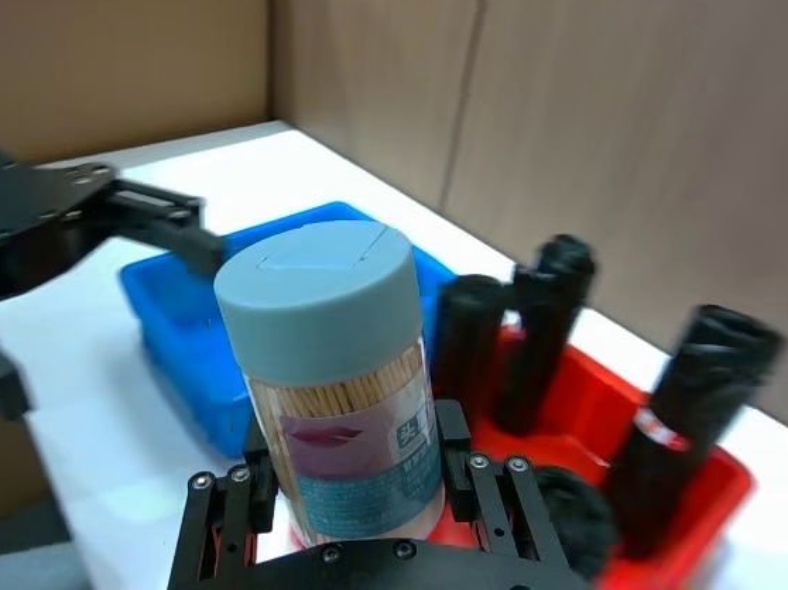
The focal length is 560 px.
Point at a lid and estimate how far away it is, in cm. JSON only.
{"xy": [319, 299], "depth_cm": 11.0}
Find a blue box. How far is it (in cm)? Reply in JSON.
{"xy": [174, 304], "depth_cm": 48.2}
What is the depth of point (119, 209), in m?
0.220
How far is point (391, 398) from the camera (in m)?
0.122
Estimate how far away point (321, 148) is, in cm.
84.3
